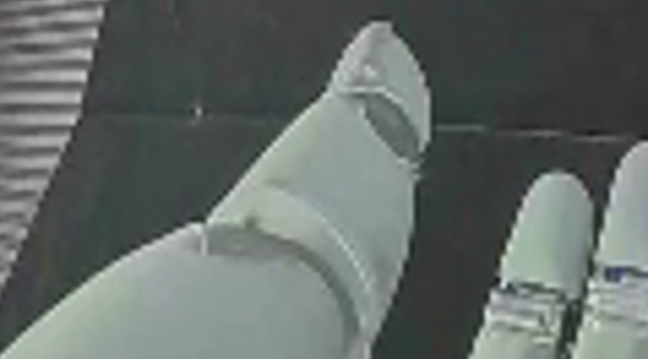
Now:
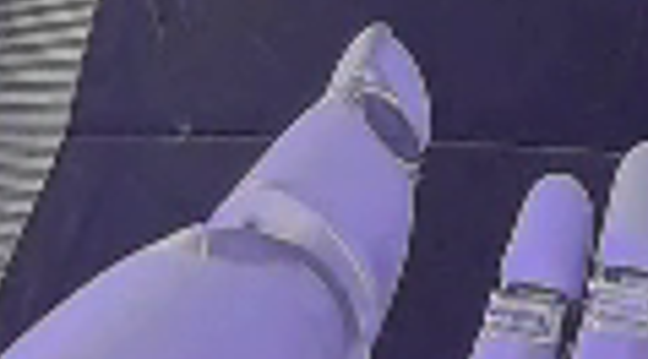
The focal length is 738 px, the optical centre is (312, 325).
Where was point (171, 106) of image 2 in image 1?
[185, 87]
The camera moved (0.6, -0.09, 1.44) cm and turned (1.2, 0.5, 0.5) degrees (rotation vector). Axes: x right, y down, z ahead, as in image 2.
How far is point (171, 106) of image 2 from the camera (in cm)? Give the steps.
Match in image 1: (185, 87)
Lens distortion: too large to triangulate
Depth by eye ≈ 100.5 cm
